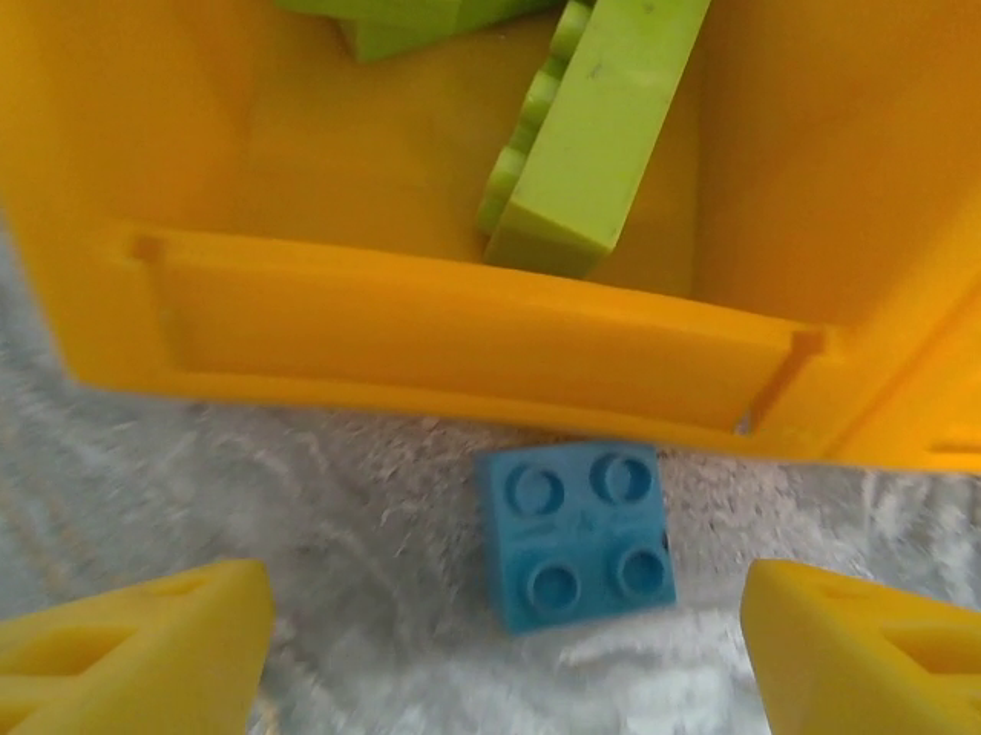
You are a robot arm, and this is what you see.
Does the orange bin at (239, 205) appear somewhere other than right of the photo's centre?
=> Yes.
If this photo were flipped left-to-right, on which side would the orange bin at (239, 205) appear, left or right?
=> Right.
